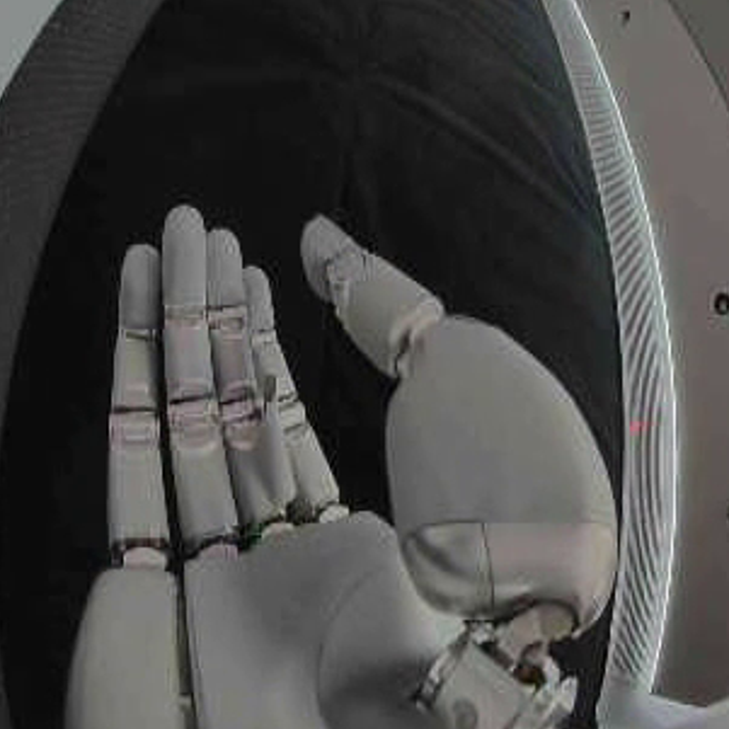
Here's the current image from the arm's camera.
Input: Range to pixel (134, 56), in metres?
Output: 0.252
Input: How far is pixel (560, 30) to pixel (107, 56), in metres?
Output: 3.310
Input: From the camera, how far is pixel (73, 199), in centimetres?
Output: 21.9
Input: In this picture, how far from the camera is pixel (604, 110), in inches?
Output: 66.1
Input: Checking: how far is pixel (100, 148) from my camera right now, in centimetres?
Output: 23.2
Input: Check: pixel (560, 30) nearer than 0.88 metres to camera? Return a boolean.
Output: False
